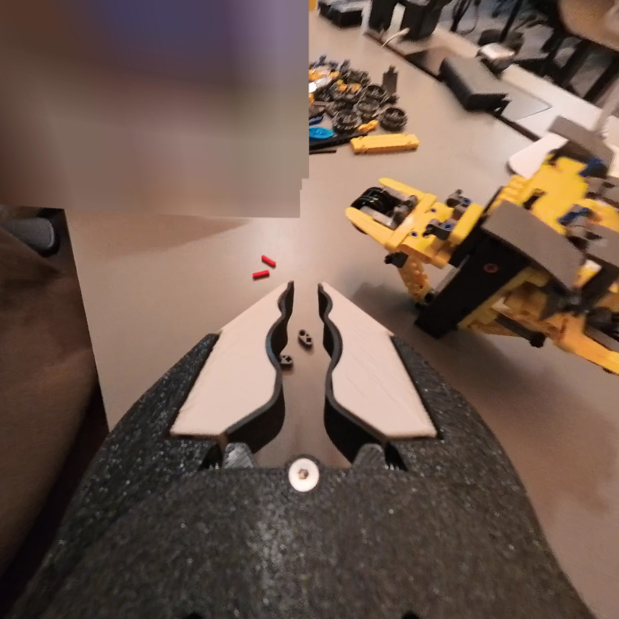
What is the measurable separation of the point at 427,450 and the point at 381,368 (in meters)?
0.03

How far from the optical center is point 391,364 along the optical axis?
0.273 ft

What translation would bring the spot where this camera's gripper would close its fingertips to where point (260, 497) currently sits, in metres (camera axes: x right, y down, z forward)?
(-0.009, 0.050, -0.104)

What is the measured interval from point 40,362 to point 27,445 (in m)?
0.06

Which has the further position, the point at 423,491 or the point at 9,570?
the point at 9,570

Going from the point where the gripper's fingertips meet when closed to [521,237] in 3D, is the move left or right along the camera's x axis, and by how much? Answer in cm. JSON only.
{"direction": "right", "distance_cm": 8.4}

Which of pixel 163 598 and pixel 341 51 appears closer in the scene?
pixel 163 598

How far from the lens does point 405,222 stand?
18.4cm

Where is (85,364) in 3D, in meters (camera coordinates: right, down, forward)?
(-0.177, 0.043, 0.205)

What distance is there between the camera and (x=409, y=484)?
5.1 centimetres

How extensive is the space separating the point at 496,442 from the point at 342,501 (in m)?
0.04

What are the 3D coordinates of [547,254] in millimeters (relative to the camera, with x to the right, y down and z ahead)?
(93, -22, 102)

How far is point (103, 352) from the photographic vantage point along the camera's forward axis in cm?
20.8

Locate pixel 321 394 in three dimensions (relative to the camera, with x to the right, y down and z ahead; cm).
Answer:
(0.9, 6.5, 19.8)

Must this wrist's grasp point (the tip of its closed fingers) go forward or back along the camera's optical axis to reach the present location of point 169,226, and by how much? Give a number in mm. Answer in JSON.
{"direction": "forward", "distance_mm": 121}

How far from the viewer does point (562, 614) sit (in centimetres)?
3.9

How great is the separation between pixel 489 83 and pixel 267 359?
56.2 cm

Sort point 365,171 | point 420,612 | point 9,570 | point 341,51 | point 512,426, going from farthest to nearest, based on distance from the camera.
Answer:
point 341,51
point 365,171
point 512,426
point 9,570
point 420,612

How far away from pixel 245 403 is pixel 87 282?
256 mm

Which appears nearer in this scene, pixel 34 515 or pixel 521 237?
pixel 521 237

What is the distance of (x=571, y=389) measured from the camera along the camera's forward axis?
0.20 meters

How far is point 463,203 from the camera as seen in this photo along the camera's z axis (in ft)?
0.57

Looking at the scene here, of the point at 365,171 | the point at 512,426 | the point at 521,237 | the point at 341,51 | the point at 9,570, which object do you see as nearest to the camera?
the point at 521,237

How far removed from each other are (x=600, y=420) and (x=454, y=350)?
0.11m

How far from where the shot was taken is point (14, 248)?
24.0cm

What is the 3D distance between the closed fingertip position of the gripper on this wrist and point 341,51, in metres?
0.58

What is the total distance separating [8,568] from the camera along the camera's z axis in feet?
0.46
